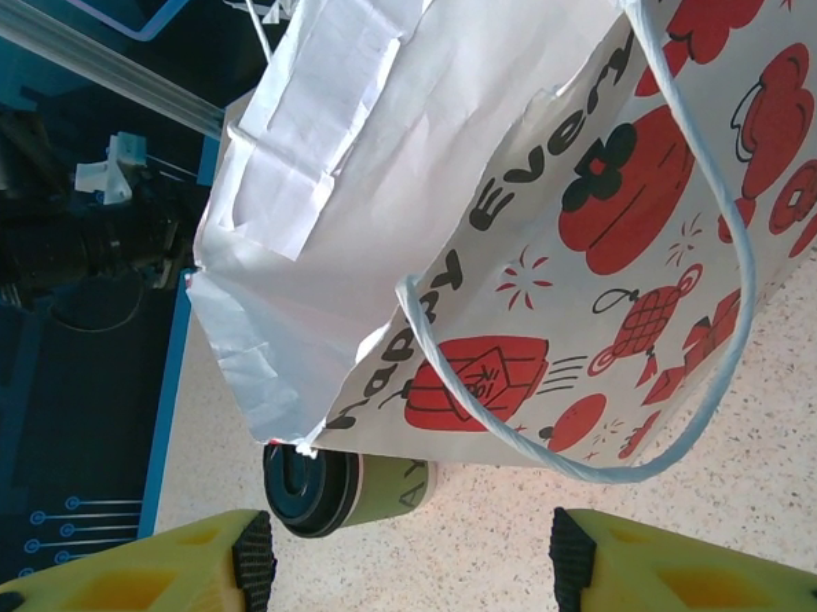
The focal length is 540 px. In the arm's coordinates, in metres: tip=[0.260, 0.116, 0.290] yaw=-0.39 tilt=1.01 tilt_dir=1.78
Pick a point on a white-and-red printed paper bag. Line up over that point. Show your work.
White-and-red printed paper bag: pixel (539, 205)
Where the gripper would land: (752, 512)
Gap right in the image ≈ 0.000 m
Gap up in the image ≈ 0.092 m
Image right, in the arm's axes = (cos(yaw), sin(yaw)) = (cos(-0.39), sin(-0.39)) = (0.925, -0.380)
Image up, in the arm's axes = (-sin(yaw), cos(yaw)) = (0.380, 0.925)
Move = gap right × image right + gap up × image up = 0.000 × (0.925, -0.380) + 0.092 × (0.380, 0.925) = (0.035, 0.085) m
Target = tip + move = (0.260, 0.116) + (0.035, 0.085) = (0.295, 0.201) m
Length of the move = √(0.035² + 0.085²) = 0.092 m
Lined up before moving (within 0.02 m)? 0.092 ≥ 0.02, so no
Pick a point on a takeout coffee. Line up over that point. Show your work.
Takeout coffee: pixel (352, 490)
Where the gripper would land: (752, 512)
Gap right in the image ≈ -0.208 m
Gap up in the image ≈ 0.016 m
Image right, in the arm's axes = (cos(yaw), sin(yaw)) = (cos(-0.39), sin(-0.39)) = (0.925, -0.380)
Image up, in the arm's axes = (-sin(yaw), cos(yaw)) = (0.380, 0.925)
Move = gap right × image right + gap up × image up = -0.208 × (0.925, -0.380) + 0.016 × (0.380, 0.925) = (-0.186, 0.094) m
Target = tip + move = (0.260, 0.116) + (-0.186, 0.094) = (0.074, 0.210) m
Length of the move = √((-0.186)² + 0.094²) = 0.208 m
Lined up before moving (within 0.02 m)? 0.208 ≥ 0.02, so no
